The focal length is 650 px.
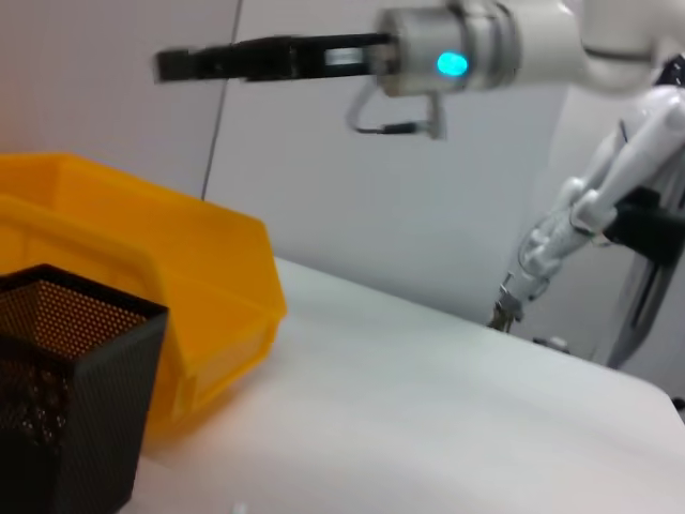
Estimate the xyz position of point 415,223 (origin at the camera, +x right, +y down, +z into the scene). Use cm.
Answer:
(10.0, -4.5, 80.7)

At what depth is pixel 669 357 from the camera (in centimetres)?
188.2

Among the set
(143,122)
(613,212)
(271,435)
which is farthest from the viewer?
(613,212)

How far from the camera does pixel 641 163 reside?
5.922ft

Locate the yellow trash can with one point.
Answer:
(139, 246)

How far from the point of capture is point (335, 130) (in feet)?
2.613

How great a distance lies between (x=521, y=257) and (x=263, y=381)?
1.629 meters

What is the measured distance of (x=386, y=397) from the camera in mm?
534

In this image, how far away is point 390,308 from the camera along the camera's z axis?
29.60 inches

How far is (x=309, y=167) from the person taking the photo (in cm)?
81.4

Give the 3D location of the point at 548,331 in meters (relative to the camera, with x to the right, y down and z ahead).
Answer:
(0.768, 0.258, 2.361)

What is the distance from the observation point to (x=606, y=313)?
2.297m

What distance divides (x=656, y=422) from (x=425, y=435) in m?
0.280

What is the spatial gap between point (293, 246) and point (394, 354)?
0.268 m

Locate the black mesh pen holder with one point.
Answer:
(64, 396)

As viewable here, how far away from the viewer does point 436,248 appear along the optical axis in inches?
31.92

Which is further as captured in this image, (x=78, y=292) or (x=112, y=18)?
(x=112, y=18)

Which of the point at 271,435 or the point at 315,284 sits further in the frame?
the point at 315,284

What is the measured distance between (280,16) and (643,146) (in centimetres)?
137.5
